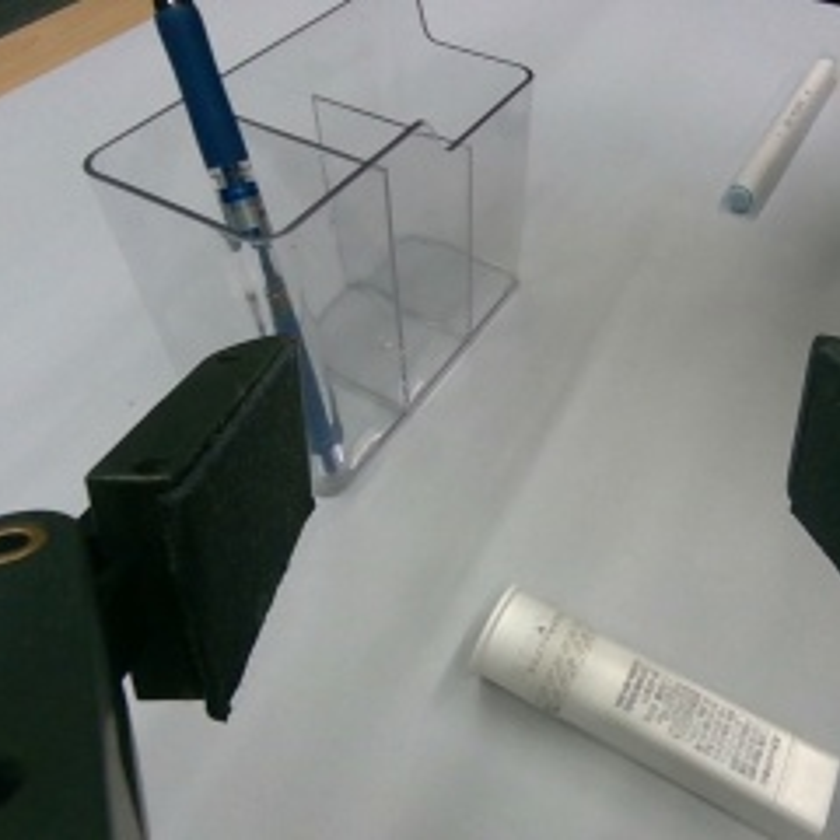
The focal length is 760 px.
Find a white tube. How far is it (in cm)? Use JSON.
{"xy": [726, 754], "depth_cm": 17.6}
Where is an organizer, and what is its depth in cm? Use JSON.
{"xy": [428, 141], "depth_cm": 19.9}
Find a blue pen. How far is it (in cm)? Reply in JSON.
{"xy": [243, 208], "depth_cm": 20.6}
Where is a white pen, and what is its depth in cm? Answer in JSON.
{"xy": [757, 180], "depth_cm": 34.3}
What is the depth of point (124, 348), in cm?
28.3
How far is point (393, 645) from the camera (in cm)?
21.3
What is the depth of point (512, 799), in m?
0.19
